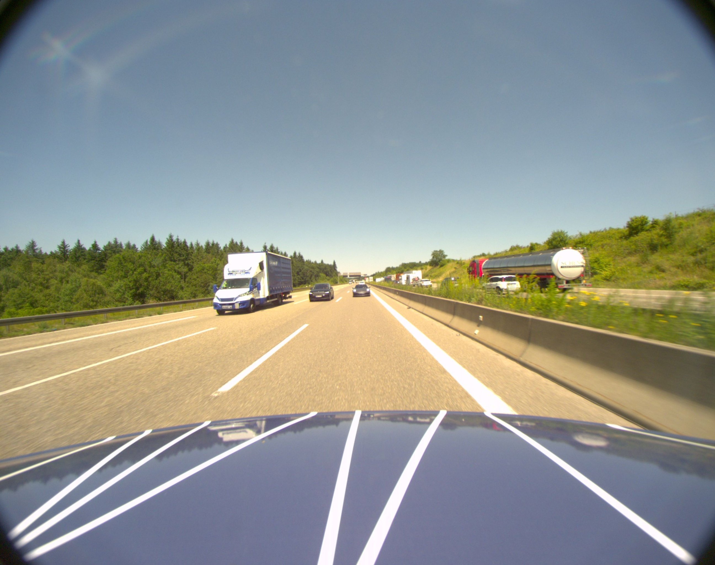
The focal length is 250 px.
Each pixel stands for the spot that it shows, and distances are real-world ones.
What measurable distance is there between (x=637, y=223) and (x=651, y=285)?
1501 centimetres

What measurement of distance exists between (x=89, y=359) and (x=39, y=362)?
119 cm

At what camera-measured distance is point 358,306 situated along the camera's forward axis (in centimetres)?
1738

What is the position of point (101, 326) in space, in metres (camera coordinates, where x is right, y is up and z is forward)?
(-14.02, -2.25, 13.67)

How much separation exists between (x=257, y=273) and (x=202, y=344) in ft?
28.6

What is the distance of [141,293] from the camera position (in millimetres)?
63539

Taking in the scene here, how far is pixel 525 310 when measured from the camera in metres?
5.76

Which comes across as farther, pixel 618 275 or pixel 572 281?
pixel 618 275

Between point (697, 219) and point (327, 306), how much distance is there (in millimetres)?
38020

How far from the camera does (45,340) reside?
31.9 ft

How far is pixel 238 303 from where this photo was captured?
550 inches

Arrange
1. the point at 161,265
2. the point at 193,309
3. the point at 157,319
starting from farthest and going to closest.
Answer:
the point at 161,265, the point at 193,309, the point at 157,319

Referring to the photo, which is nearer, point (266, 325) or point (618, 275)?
point (266, 325)

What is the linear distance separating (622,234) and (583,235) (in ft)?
12.5

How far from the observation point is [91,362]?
6.03 metres

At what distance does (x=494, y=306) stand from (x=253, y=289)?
42.0ft

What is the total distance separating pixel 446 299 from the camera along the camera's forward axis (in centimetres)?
1121

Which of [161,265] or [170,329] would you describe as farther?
[161,265]

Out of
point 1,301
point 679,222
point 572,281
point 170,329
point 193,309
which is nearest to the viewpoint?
point 170,329

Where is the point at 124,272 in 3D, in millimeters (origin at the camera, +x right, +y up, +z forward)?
(-57881, 3060, 61968)

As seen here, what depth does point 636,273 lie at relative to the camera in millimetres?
23981

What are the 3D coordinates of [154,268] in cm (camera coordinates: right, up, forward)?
(-5543, 465, 6792)

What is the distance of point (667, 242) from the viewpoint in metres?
24.9
